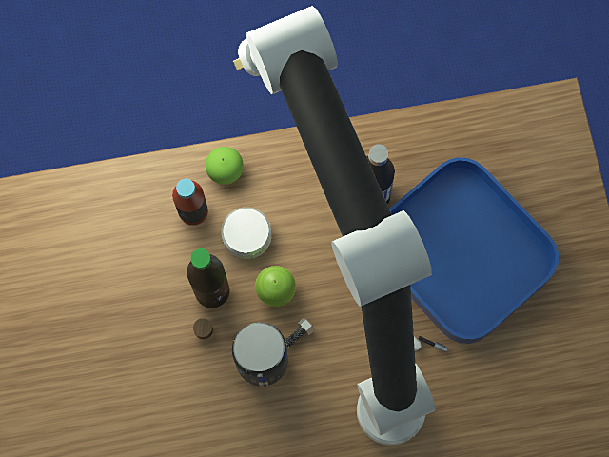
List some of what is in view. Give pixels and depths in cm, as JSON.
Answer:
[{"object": "bolt", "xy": [300, 331], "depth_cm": 222.9}, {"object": "cylinder", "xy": [203, 328], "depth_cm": 222.8}]

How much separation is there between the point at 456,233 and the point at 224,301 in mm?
412

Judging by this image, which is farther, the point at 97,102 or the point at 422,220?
the point at 97,102

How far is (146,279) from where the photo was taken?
2.275 metres

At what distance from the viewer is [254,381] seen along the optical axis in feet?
7.132

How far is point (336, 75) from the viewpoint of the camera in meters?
3.237

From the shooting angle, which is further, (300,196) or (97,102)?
(97,102)

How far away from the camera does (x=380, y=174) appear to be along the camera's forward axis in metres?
2.137

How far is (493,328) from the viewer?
2205mm

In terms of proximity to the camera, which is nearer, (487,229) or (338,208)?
(338,208)

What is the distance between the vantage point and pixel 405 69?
3.239 m

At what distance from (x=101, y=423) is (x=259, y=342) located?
0.316m

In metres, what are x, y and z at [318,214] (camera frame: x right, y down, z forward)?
(0.024, -0.024, 2.301)

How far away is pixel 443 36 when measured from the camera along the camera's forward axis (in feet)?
10.696

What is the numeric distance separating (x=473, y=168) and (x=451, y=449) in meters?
0.482

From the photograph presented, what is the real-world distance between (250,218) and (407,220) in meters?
0.723

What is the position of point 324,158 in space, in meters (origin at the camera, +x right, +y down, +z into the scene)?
(0.025, -0.086, 1.637)

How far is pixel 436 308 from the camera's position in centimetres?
225.3
